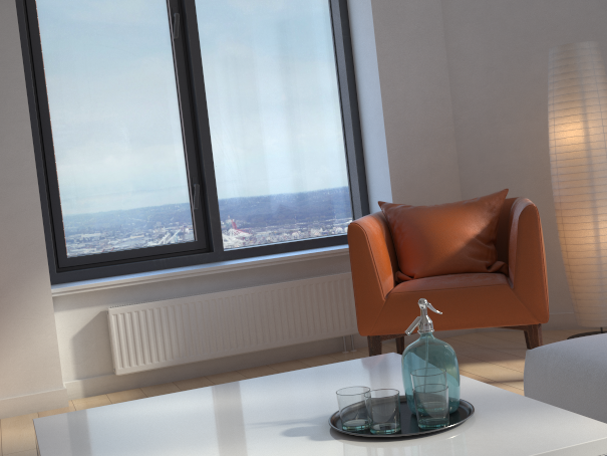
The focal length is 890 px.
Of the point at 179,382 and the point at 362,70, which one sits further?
the point at 362,70

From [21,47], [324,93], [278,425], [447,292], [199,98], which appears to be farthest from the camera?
[324,93]

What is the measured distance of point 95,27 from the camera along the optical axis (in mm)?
5041

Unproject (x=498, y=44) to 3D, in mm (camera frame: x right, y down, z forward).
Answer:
(1121, -1055, 5126)

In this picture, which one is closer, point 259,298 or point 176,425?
point 176,425

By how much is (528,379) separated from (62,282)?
292 centimetres

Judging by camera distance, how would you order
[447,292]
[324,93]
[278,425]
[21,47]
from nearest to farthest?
[278,425] < [447,292] < [21,47] < [324,93]

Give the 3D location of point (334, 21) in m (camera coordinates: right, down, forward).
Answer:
(0.19, -1.27, 5.49)

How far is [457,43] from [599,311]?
1.76 metres

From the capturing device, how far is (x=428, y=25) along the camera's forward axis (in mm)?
5218

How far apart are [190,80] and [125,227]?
93 cm

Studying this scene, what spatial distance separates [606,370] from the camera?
2.45 m

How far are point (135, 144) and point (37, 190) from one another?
0.79 meters

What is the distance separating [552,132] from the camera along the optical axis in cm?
460

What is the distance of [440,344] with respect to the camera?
201 cm

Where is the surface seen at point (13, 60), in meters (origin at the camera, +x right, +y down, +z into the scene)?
(-1.46, -0.84, 4.45)

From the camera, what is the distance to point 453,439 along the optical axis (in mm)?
1832

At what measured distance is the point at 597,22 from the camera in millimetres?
4885

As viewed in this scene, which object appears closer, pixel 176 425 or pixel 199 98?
pixel 176 425

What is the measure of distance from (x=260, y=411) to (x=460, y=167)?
333cm

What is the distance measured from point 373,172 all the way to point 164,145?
1.26 m

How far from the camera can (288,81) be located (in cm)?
543

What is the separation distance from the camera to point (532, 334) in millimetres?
4041
